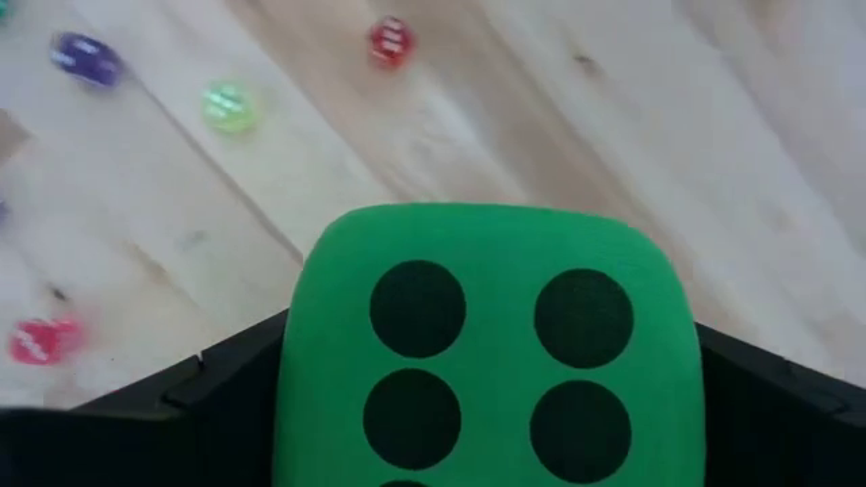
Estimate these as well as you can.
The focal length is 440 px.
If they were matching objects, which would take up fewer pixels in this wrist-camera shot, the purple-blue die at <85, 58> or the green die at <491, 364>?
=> the purple-blue die
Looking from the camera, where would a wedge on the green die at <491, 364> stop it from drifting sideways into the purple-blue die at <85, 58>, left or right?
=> left
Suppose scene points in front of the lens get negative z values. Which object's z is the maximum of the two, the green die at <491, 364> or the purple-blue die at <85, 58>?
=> the green die
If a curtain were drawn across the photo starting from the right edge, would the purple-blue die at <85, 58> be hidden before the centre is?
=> no
